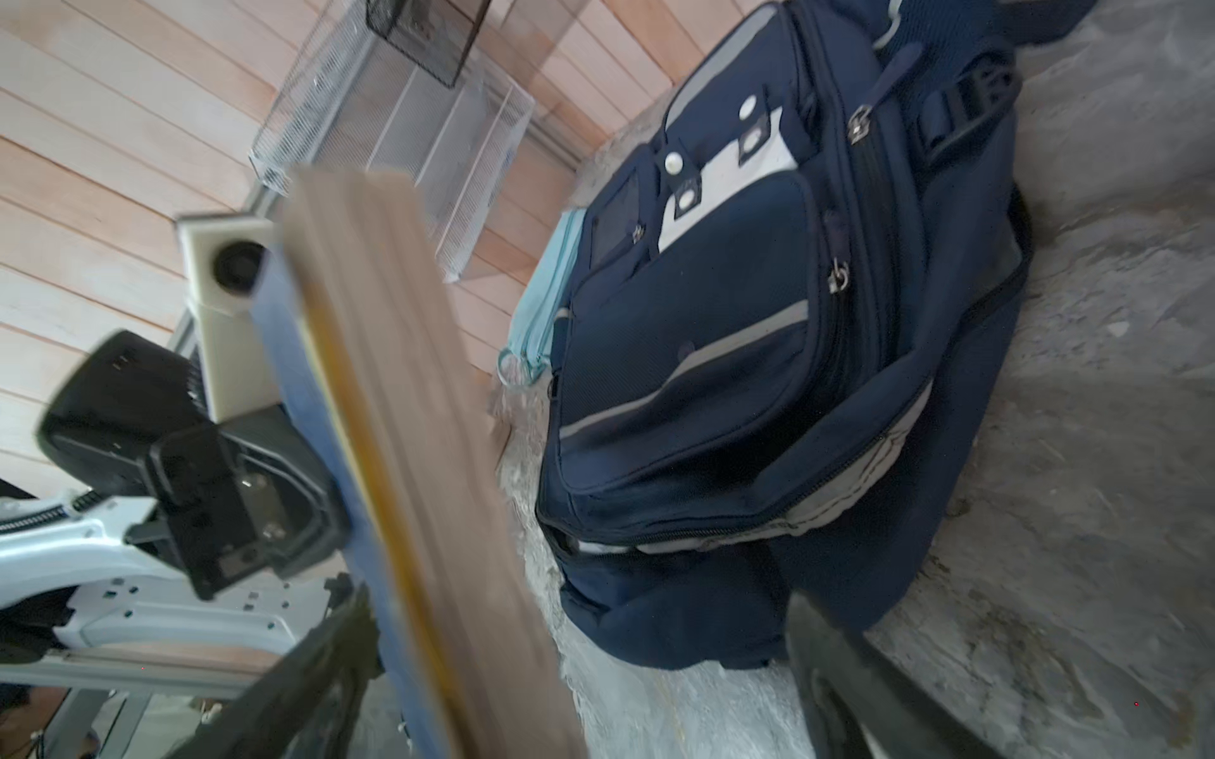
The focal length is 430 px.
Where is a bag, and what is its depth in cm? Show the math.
Pixel: (529, 341)
Endpoints: (514, 386), (577, 209)
Span in the image = sqrt((577 - 514)^2 + (386 - 209)^2) = 188 px
Actual span ≈ 26.6 cm
Depth = focal length * actual span / span in the image = 430 * 26.6 / 188 = 60.8 cm
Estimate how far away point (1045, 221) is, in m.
0.19
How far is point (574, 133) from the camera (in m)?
0.84
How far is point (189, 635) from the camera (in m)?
0.38
